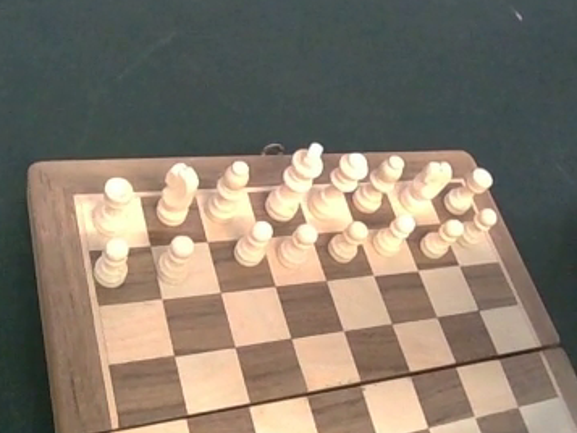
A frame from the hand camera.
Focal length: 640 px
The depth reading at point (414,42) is 21.1 in.
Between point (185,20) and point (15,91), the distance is 5.4 in.
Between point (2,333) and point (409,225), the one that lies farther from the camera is point (409,225).
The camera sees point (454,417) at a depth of 12.9 in.
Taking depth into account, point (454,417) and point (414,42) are 12.7 in apart.
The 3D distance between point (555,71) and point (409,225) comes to 12.7 in.
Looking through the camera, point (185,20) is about 17.8 in away.
